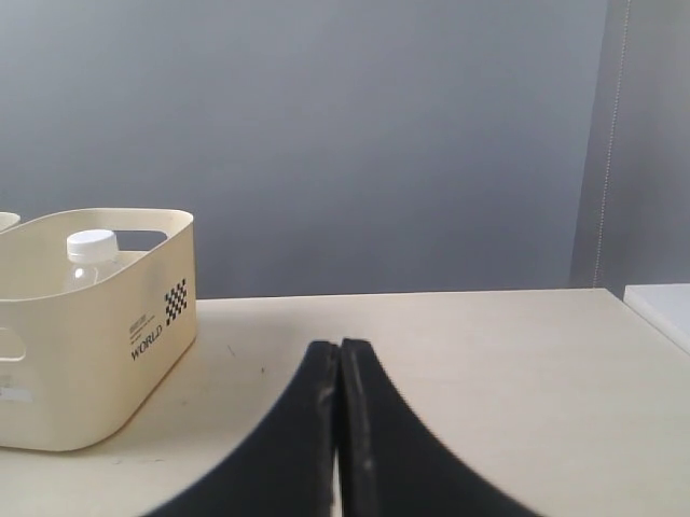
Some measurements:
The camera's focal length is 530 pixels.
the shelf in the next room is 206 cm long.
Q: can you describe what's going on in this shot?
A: a dark gripper points out over a mostly empty pale tabletop, with a plain grey surface behind it. on the left there's a cream basket with a white-capped container inside. nothing is being held right now.
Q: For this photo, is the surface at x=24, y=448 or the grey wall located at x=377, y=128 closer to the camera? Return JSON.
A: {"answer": "surface at x=24, y=448"}
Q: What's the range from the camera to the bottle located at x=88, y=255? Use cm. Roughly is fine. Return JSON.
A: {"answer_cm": 46}
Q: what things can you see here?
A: a cream basket, a white-capped bottle inside it, a pale table, a grey wall, a white object at the right edge and the dark gripper.
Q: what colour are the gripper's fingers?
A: black or very dark grey
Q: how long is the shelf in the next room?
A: 206 cm
